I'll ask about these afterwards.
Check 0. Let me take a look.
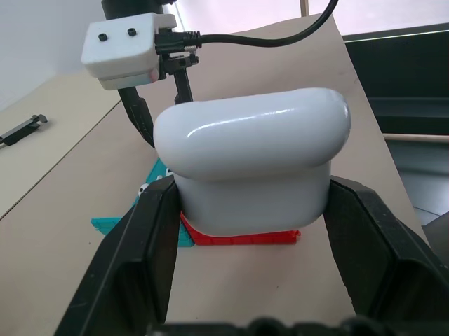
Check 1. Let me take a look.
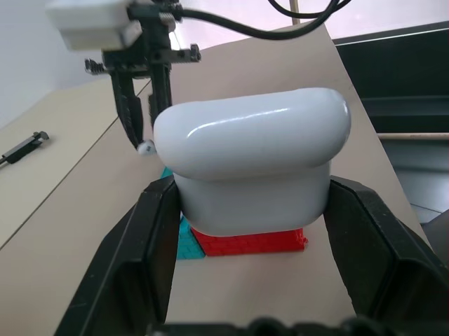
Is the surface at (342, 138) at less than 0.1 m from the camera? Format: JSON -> {"result": true}
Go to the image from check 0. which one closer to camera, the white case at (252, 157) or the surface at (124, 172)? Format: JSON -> {"result": "white case at (252, 157)"}
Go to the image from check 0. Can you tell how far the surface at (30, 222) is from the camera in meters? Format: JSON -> {"result_m": 0.268}
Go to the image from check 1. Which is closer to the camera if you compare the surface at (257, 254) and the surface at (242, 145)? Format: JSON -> {"result": "surface at (242, 145)"}
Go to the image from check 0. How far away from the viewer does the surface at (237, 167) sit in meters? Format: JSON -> {"result_m": 0.072}
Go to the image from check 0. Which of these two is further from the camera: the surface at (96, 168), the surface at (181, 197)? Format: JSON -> {"result": "surface at (96, 168)"}
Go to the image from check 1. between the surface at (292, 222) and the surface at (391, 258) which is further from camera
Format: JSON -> {"result": "surface at (292, 222)"}
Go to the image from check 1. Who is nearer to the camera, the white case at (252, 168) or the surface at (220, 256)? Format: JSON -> {"result": "white case at (252, 168)"}
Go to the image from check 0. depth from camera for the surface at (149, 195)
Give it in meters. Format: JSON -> {"result_m": 0.080}
